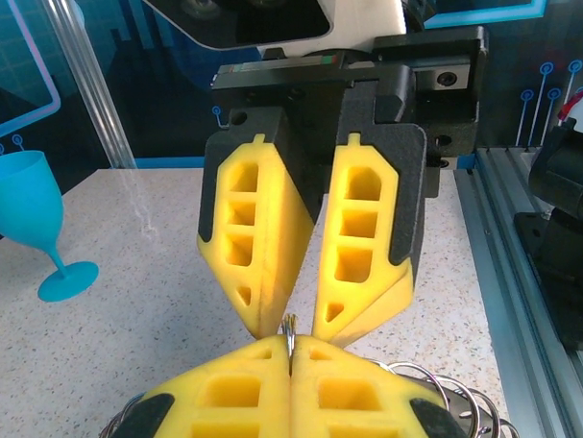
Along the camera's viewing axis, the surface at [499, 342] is 13.0 inches out.
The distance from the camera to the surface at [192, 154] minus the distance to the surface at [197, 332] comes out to 16.5 inches.
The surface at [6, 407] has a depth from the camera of 13.2 inches.
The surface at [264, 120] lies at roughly 4.9 inches from the camera.
